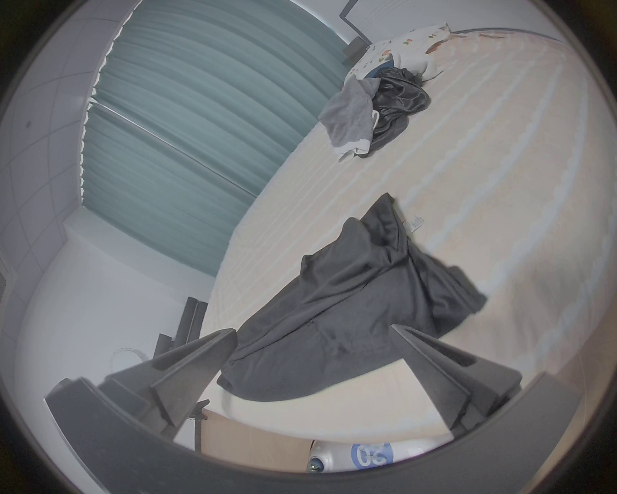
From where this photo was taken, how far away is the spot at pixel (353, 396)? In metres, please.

About 0.142 m.

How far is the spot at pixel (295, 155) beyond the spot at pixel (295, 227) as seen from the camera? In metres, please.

About 0.566 m.

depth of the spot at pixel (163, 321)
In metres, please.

About 1.612 m.

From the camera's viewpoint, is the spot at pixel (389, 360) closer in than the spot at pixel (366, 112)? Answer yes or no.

Yes.

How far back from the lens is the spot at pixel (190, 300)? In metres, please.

About 1.994 m.

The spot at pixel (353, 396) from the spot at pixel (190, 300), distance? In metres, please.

About 2.596 m.

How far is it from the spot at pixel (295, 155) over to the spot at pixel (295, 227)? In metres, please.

About 0.794 m.

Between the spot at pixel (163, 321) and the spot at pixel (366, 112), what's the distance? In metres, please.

About 2.705 m.

